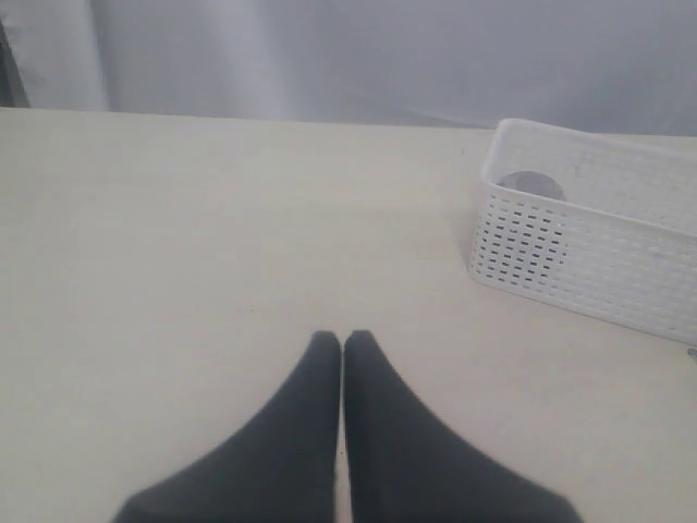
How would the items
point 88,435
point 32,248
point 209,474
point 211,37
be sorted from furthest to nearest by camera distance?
point 211,37 > point 32,248 > point 88,435 > point 209,474

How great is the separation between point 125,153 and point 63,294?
194 millimetres

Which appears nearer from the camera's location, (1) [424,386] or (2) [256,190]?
(1) [424,386]

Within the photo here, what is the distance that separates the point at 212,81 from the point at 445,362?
0.504m

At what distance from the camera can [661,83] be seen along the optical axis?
0.771m

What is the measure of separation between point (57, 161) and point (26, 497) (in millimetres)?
316

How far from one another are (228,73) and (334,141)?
0.691 feet

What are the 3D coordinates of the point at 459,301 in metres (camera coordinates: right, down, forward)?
(0.077, 0.044, 0.370)

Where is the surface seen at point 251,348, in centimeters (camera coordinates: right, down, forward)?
(-5.7, 6.5, 31.7)

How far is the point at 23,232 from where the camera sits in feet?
1.266

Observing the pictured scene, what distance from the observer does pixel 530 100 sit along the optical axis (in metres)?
0.765

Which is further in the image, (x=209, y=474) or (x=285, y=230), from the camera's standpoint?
(x=285, y=230)

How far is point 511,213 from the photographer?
1.122 feet

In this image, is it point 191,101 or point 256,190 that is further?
point 191,101

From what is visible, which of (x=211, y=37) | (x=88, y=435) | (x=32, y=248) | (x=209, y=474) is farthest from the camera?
(x=211, y=37)

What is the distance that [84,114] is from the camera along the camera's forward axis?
0.553m

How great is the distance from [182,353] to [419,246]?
195 millimetres

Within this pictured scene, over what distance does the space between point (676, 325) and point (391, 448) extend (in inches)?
13.79

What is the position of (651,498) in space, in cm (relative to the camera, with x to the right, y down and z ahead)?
(14.9, 12.7, 26.3)

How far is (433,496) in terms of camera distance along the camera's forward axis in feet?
0.179

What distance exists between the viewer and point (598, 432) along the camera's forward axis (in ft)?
0.961

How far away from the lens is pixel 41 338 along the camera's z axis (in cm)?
30.9

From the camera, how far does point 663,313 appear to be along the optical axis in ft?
1.137
